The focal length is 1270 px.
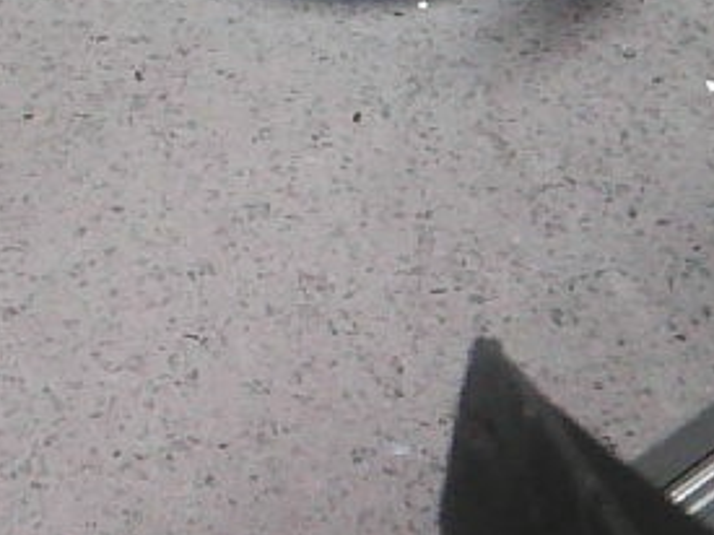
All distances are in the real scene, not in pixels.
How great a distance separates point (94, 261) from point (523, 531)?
22.5 cm

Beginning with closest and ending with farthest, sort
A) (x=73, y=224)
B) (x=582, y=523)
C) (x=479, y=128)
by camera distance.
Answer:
(x=582, y=523)
(x=73, y=224)
(x=479, y=128)

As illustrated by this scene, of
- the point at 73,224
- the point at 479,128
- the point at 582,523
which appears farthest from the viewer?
the point at 479,128

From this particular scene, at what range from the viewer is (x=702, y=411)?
311mm

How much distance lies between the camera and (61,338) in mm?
307

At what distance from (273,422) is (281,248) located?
0.154ft

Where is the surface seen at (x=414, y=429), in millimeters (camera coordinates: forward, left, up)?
(303, -13, -37)

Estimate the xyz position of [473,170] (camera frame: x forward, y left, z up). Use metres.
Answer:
(0.339, -0.030, 0.026)

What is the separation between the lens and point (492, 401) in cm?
11.8

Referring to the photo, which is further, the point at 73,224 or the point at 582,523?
the point at 73,224

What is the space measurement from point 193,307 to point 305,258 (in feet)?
0.102

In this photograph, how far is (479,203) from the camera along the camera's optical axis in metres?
0.334

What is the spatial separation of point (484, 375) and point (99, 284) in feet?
0.682

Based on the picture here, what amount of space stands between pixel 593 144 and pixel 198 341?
0.386 ft

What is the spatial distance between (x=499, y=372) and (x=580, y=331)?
0.205 metres

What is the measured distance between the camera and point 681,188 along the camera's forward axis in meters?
0.340

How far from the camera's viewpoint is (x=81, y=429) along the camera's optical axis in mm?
296

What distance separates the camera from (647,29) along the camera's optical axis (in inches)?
14.40

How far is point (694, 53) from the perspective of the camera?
363 millimetres

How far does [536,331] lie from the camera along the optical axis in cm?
31.7

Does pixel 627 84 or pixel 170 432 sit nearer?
pixel 170 432

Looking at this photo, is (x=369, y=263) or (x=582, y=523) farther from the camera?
(x=369, y=263)

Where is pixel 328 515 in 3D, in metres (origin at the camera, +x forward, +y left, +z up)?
(0.291, 0.007, -0.055)
